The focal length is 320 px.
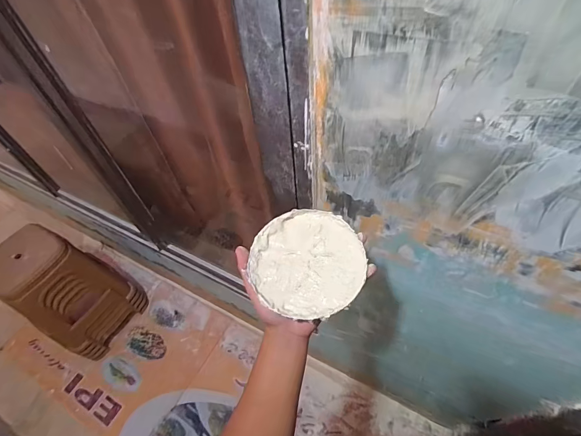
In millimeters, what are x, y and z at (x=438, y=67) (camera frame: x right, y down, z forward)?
(146, -148, 321)

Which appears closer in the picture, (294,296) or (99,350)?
(294,296)

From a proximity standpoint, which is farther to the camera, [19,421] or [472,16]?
[19,421]

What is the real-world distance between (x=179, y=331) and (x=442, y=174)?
1474 mm

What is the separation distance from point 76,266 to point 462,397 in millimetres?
1420

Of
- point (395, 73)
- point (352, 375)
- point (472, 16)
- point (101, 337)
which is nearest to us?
point (472, 16)

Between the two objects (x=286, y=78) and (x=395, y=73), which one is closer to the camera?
(x=395, y=73)

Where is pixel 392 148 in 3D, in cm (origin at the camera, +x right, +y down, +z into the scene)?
(13.1, -8.9, 42.0)

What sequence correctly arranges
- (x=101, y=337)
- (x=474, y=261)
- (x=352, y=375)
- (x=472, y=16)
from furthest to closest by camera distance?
(x=101, y=337) → (x=352, y=375) → (x=474, y=261) → (x=472, y=16)

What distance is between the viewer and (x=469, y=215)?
43.8 centimetres

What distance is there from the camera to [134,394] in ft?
4.618

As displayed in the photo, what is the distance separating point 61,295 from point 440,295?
1.326 m

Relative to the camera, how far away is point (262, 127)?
1.722 feet

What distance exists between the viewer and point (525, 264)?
45.3 centimetres

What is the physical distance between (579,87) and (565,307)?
341 millimetres

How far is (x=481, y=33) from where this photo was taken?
285mm

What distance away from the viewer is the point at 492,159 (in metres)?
0.366

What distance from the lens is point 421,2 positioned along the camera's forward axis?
0.942 ft

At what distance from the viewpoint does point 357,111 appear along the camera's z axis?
40.3 centimetres

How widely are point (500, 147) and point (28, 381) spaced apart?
74.17 inches

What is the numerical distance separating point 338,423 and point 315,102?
4.356 ft

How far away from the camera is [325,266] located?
0.428 metres

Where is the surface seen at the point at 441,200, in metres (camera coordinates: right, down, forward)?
(0.206, -0.024, 0.445)
